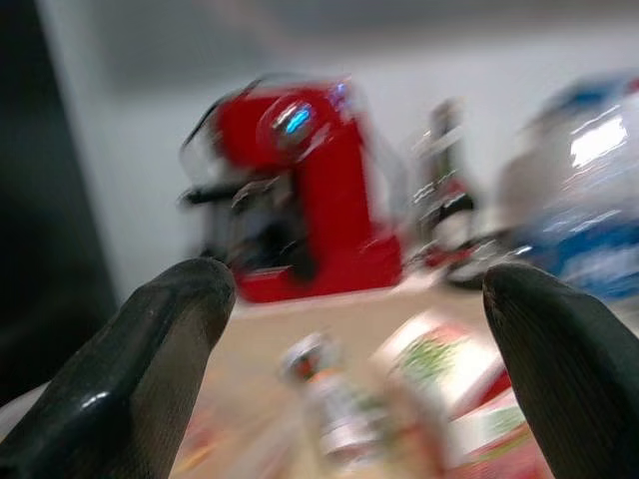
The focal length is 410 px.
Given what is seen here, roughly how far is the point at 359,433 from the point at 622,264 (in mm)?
187

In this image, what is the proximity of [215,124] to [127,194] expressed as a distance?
12.90 inches

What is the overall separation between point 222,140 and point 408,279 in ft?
1.058

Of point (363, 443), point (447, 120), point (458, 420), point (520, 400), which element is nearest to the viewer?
point (520, 400)

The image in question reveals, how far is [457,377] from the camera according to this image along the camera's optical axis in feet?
0.671

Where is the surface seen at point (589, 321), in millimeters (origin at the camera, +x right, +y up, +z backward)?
(44, -13, -66)

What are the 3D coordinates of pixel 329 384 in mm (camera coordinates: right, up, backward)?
(7, -106, -308)

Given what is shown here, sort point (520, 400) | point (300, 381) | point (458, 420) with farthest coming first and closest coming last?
point (300, 381) → point (458, 420) → point (520, 400)

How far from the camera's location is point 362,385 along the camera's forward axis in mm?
348

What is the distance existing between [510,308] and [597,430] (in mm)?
29

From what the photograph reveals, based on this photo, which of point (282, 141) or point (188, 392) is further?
point (282, 141)

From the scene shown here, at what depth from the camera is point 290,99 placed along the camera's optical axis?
0.512m

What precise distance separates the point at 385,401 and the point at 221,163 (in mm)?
421

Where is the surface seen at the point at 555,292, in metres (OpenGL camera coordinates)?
(0.043, -0.009, -0.075)

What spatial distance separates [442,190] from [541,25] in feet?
1.407

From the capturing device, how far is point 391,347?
24.6 cm

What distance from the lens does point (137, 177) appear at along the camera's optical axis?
763 millimetres

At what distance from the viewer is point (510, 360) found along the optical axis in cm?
8.8

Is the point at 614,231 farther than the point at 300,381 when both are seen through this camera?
No

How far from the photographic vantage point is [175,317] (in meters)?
0.068

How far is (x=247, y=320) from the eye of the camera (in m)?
0.511

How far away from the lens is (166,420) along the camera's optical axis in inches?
2.69

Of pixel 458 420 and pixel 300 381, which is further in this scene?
pixel 300 381
